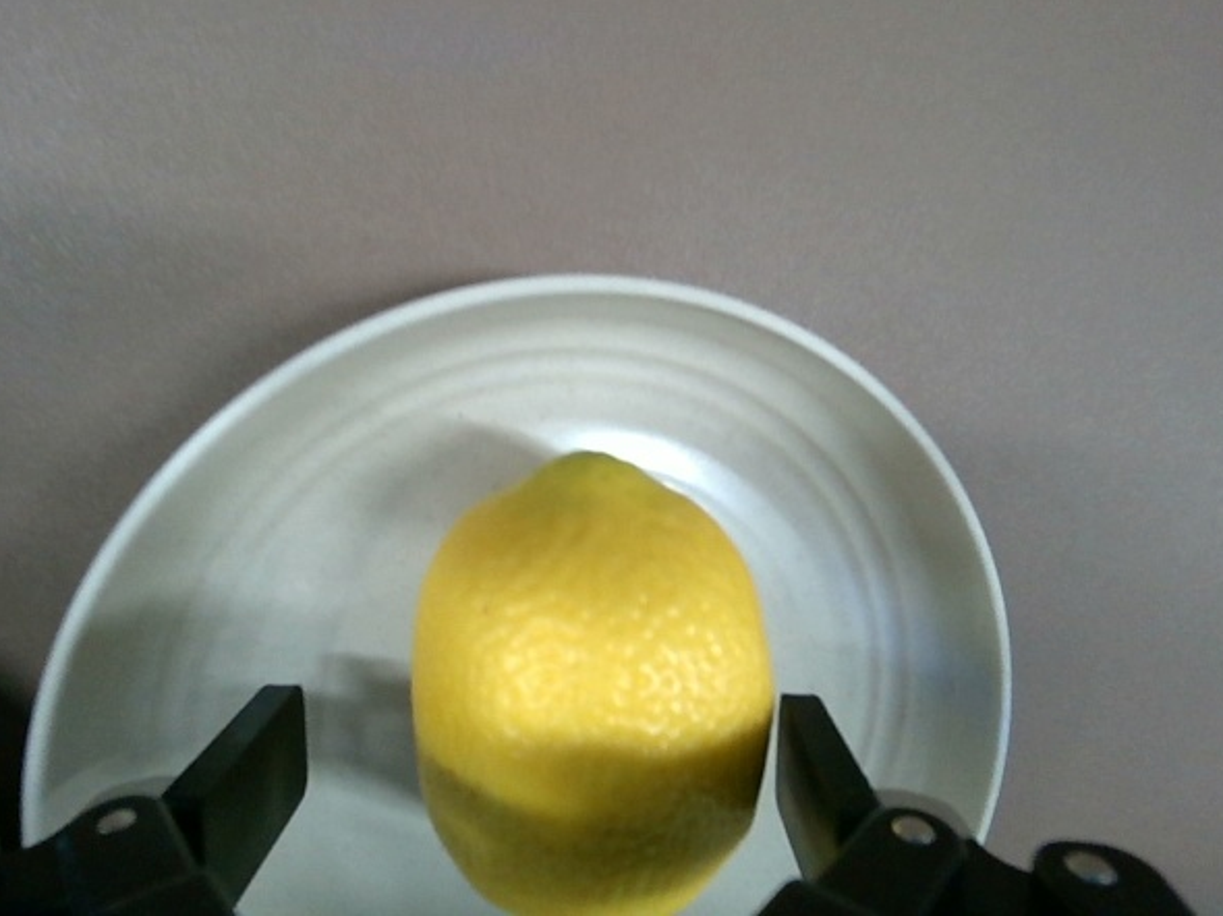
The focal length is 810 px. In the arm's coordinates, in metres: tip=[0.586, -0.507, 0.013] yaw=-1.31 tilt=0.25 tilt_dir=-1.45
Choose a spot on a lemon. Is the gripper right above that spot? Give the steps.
Lemon: at (593, 689)
Going straight down, the gripper lands at: (542, 731)
Offset right in the image ≈ 0.000 m
Offset up in the image ≈ 0.028 m
Image right, in the arm's axes = (cos(yaw), sin(yaw)) = (cos(-1.31), sin(-1.31)) = (0.258, -0.966)
Image up, in the arm's axes = (-sin(yaw), cos(yaw)) = (0.966, 0.258)
Move = offset right × image right + offset up × image up = 0.000 × (0.258, -0.966) + 0.028 × (0.966, 0.258) = (0.027, 0.007) m
New position = tip + move = (0.586, -0.507) + (0.027, 0.007) = (0.613, -0.500) m
Length of the move = √(0.027² + 0.007²) = 0.028 m
Lined up (within 0.02 m)? 0.028 ≥ 0.02, so no
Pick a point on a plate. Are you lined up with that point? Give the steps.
Plate: at (266, 562)
Going straight down, the gripper lands at: (542, 731)
Offset right in the image ≈ -0.051 m
Offset up in the image ≈ 0.039 m
Image right, in the arm's axes = (cos(yaw), sin(yaw)) = (cos(-1.31), sin(-1.31)) = (0.258, -0.966)
Image up, in the arm's axes = (-sin(yaw), cos(yaw)) = (0.966, 0.258)
Move = offset right × image right + offset up × image up = -0.051 × (0.258, -0.966) + 0.039 × (0.966, 0.258) = (0.025, 0.059) m
New position = tip + move = (0.586, -0.507) + (0.025, 0.059) = (0.611, -0.448) m
Length of the move = √(0.025² + 0.059²) = 0.064 m
Lined up (within 0.02 m)? 0.064 ≥ 0.02, so no
